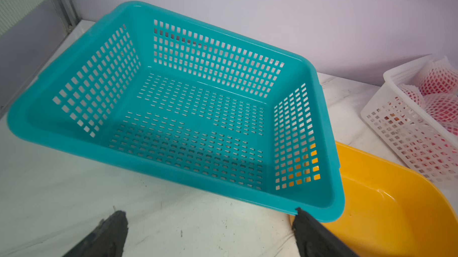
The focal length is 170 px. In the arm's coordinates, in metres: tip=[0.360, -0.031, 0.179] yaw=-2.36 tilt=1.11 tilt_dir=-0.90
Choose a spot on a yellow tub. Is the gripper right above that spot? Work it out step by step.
Yellow tub: pixel (396, 224)
Spot straight below the gripper: (187, 241)
Gap right in the image ≈ 0.361 m
Gap up in the image ≈ 0.024 m
Image right, in the arm's axes = (cos(yaw), sin(yaw)) = (cos(-2.36), sin(-2.36)) = (-0.710, -0.704)
Image up, in the arm's axes = (-sin(yaw), cos(yaw)) = (0.704, -0.710)
Move = gap right × image right + gap up × image up = 0.361 × (-0.710, -0.704) + 0.024 × (0.704, -0.710) = (-0.239, -0.271) m
New position = tip + move = (0.360, -0.031) + (-0.239, -0.271) = (0.121, -0.302) m
Distance to move = √((-0.239)² + (-0.271)²) = 0.361 m
Lined up (within 0.02 m)? 0.361 ≥ 0.02, so no
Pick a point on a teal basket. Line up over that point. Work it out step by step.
Teal basket: pixel (169, 98)
Spot straight below the gripper: (187, 241)
Gap right in the image ≈ -0.055 m
Gap up in the image ≈ 0.219 m
Image right, in the arm's axes = (cos(yaw), sin(yaw)) = (cos(-2.36), sin(-2.36)) = (-0.710, -0.704)
Image up, in the arm's axes = (-sin(yaw), cos(yaw)) = (0.704, -0.710)
Move = gap right × image right + gap up × image up = -0.055 × (-0.710, -0.704) + 0.219 × (0.704, -0.710) = (0.193, -0.117) m
New position = tip + move = (0.360, -0.031) + (0.193, -0.117) = (0.553, -0.148) m
Distance to move = √(0.193² + (-0.117)²) = 0.226 m
Lined up to begin with (within 0.02 m)? 0.226 ≥ 0.02, so no
